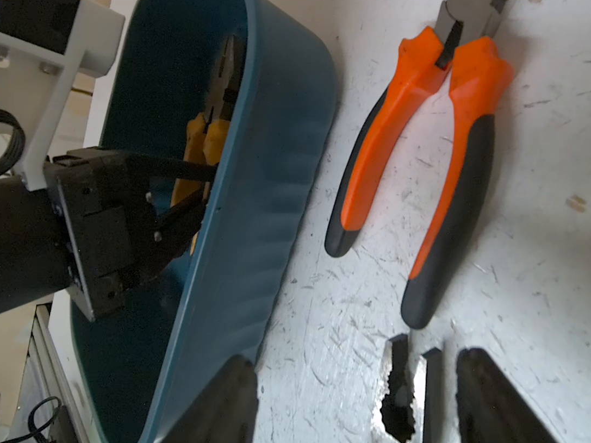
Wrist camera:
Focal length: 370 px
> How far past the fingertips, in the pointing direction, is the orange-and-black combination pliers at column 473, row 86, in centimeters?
6.7
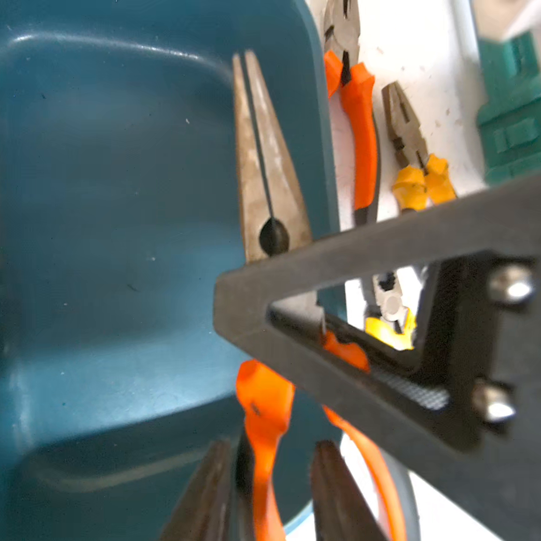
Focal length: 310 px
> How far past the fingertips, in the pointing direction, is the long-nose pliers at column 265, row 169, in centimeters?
2.6
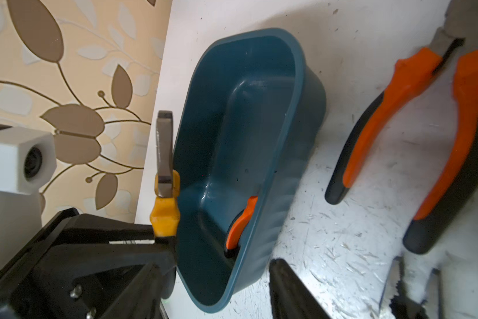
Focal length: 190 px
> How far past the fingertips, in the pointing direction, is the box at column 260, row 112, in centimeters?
16.5
